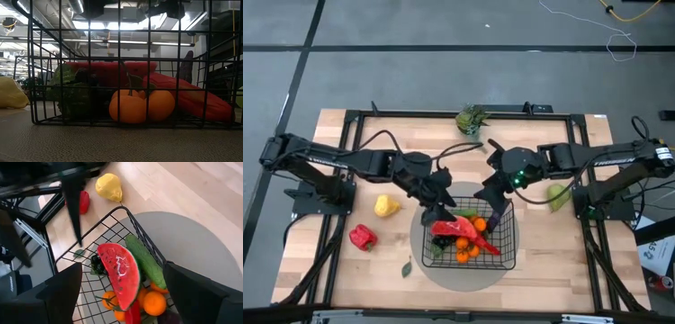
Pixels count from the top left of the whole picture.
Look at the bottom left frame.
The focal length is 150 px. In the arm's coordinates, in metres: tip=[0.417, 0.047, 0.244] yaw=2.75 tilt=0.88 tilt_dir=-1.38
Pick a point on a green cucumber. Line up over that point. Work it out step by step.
Green cucumber: at (145, 261)
Where the gripper would land: (184, 283)
Error right in the image ≈ -0.058 m
Error up in the image ≈ 0.043 m
Image right, in the arm's axes = (cos(yaw), sin(yaw)) = (cos(2.75), sin(2.75)) = (-0.924, 0.382)
Image up, in the arm's axes = (-sin(yaw), cos(yaw)) = (-0.382, -0.924)
Move = error right × image right + error up × image up = -0.058 × (-0.924, 0.382) + 0.043 × (-0.382, -0.924) = (0.037, -0.062) m
Target = tip + move = (0.417, 0.047) + (0.037, -0.062) = (0.454, -0.015) m
Distance to move = √(0.037² + (-0.062)²) = 0.072 m
Lined up to begin with (within 0.02 m)? 0.072 ≥ 0.02, so no
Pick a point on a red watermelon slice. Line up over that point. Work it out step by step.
Red watermelon slice: at (120, 273)
Where the gripper would land: (184, 283)
Error right in the image ≈ -0.105 m
Error up in the image ≈ 0.018 m
Image right, in the arm's axes = (cos(yaw), sin(yaw)) = (cos(2.75), sin(2.75)) = (-0.924, 0.382)
Image up, in the arm's axes = (-sin(yaw), cos(yaw)) = (-0.382, -0.924)
Move = error right × image right + error up × image up = -0.105 × (-0.924, 0.382) + 0.018 × (-0.382, -0.924) = (0.090, -0.057) m
Target = tip + move = (0.417, 0.047) + (0.090, -0.057) = (0.507, -0.010) m
Distance to move = √(0.090² + (-0.057)²) = 0.107 m
Lined up to begin with (within 0.02 m)? 0.107 ≥ 0.02, so no
